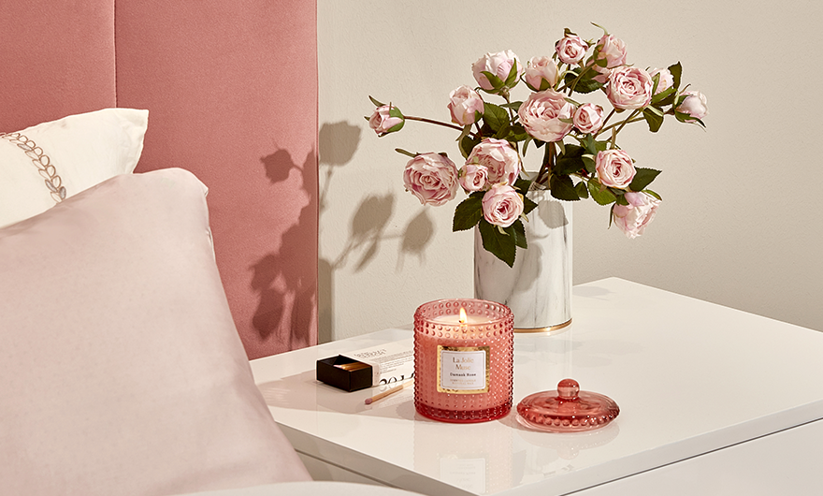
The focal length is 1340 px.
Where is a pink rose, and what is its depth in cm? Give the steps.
Pixel: (546, 115)
Edges: (520, 107), (571, 124)
Size in pixels = √((571 − 520)² + (124 − 107)²) = 54 px
True size ≈ 5.3 cm
Distance = focal length × true size ÷ size in pixels = 1340 × 5.3 ÷ 54 = 131.5 cm
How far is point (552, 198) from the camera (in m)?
1.40
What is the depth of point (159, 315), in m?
0.99
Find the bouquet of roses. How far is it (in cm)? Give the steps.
Pixel: (545, 130)
Edges: (405, 178), (700, 94)
Size in pixels = √((700 − 405)² + (178 − 94)²) = 307 px
True size ≈ 30.7 cm
Distance = focal length × true size ÷ size in pixels = 1340 × 30.7 ÷ 307 = 134.0 cm
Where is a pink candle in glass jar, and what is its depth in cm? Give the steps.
Pixel: (463, 360)
Edges: (463, 422), (465, 299)
Size in pixels = √((465 − 463)² + (422 − 299)²) = 123 px
True size ≈ 10.8 cm
Distance = focal length × true size ÷ size in pixels = 1340 × 10.8 ÷ 123 = 117.7 cm
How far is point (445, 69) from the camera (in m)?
1.60
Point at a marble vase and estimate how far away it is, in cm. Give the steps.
Pixel: (532, 269)
Edges: (517, 330), (549, 192)
Size in pixels = √((549 − 517)² + (330 − 192)²) = 142 px
True size ≈ 14.8 cm
Distance = focal length × true size ÷ size in pixels = 1340 × 14.8 ÷ 142 = 139.7 cm
